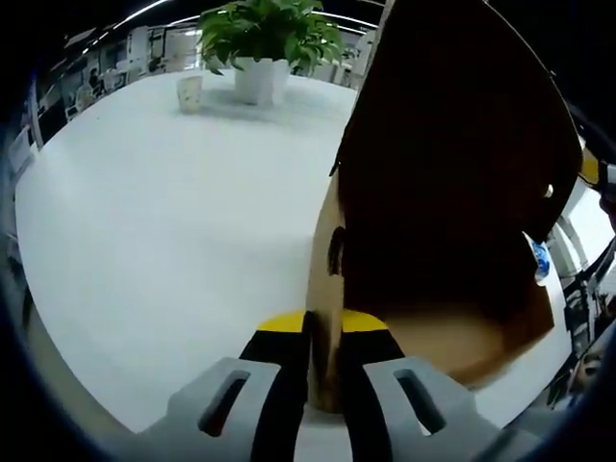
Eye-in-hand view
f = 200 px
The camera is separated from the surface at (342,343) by 7.5 cm.
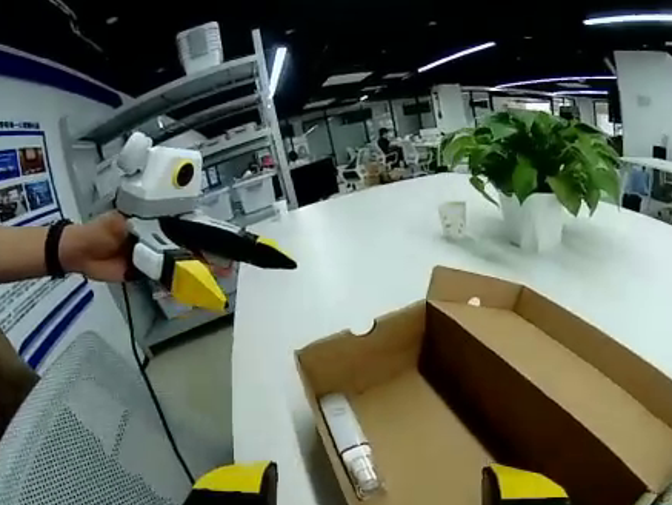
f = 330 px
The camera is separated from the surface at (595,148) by 46.4 cm.
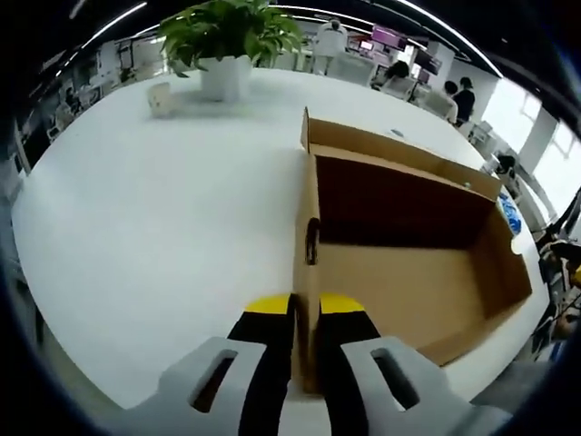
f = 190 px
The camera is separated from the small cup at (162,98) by 31.5 cm.
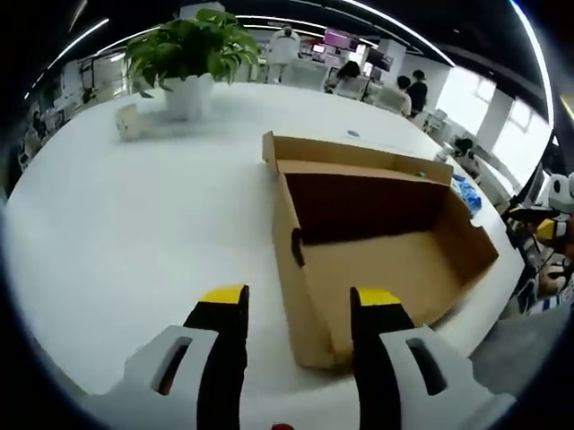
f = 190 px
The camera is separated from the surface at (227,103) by 53.0 cm.
